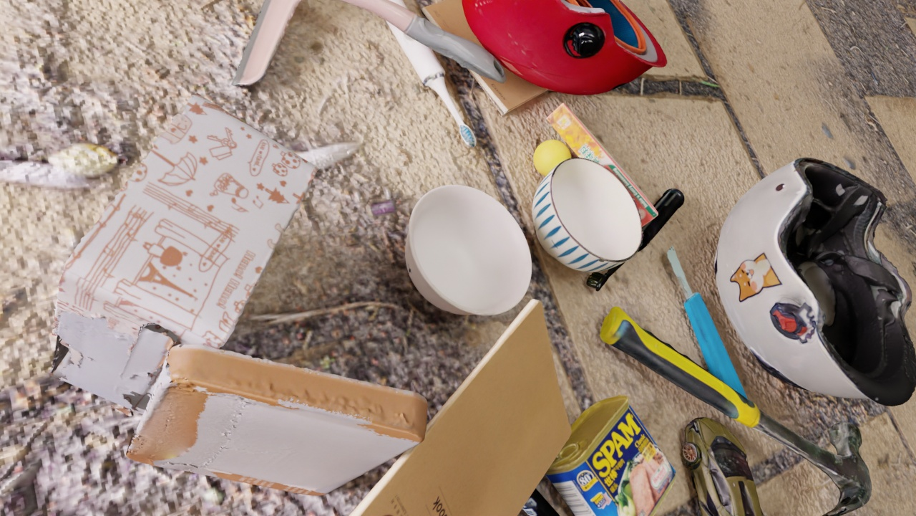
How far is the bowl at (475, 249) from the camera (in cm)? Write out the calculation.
Opposite edges: (468, 186), (468, 315)
Actual size: about 11.0 cm
Size in the image = 315 - 186 = 129 px
Focal length: about 660 px
Depth = focal length * actual size / size in the image = 660 * 11.0 / 129 = 56.3 cm
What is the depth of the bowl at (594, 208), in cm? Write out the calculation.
Opposite edges: (588, 159), (588, 272)
Actual size: about 11.4 cm
Size in the image = 272 - 159 = 113 px
Depth = focal length * actual size / size in the image = 660 * 11.4 / 113 = 66.6 cm
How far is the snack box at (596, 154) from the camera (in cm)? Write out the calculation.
Opposite edges: (553, 111), (650, 220)
Actual size: about 16.2 cm
Size in the image = sqrt((650 - 553)^2 + (220 - 111)^2) = 146 px
Depth = focal length * actual size / size in the image = 660 * 16.2 / 146 = 73.2 cm
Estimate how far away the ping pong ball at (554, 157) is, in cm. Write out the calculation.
Opposite edges: (535, 168), (566, 145)
Actual size: about 4.2 cm
Size in the image = sqrt((566 - 535)^2 + (168 - 145)^2) = 39 px
Depth = focal length * actual size / size in the image = 660 * 4.2 / 39 = 71.1 cm
